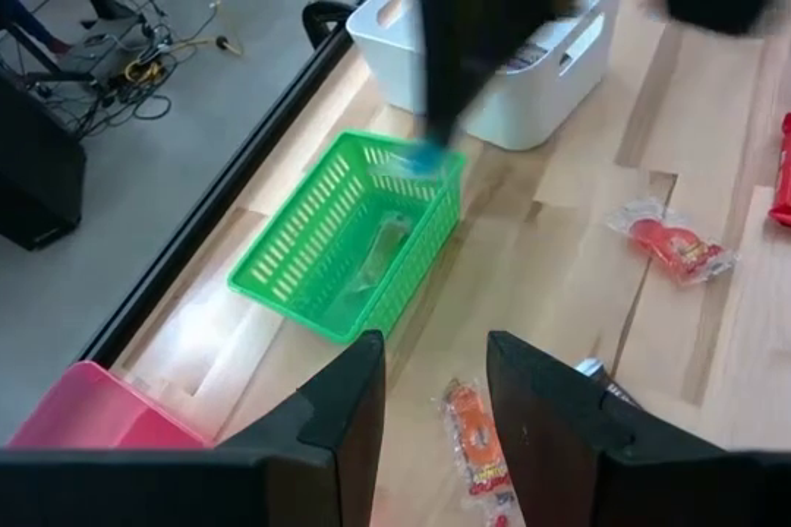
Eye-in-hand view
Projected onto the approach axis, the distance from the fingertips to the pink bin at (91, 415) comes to 0.179 m.
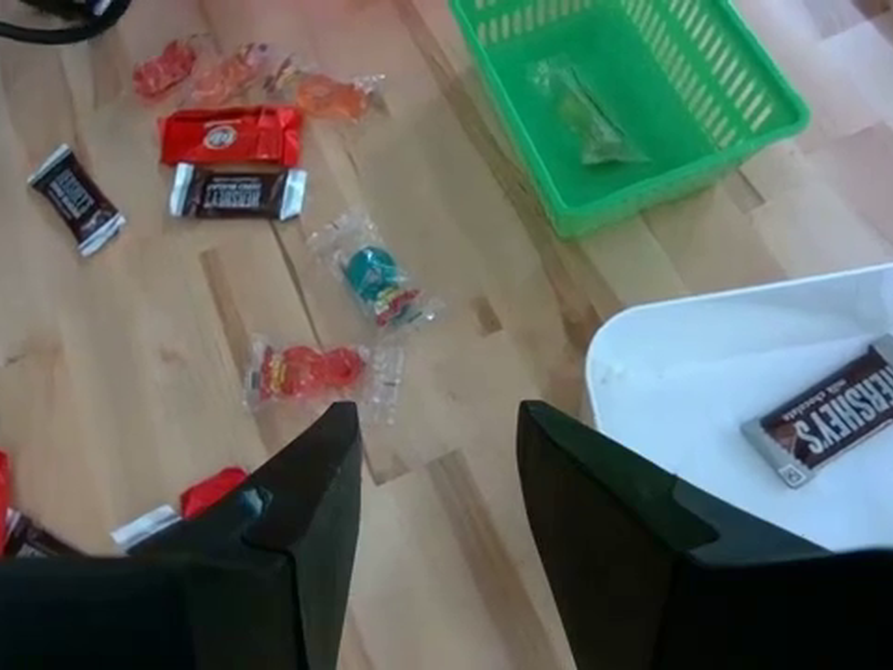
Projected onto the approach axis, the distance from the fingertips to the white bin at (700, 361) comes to 0.155 m.
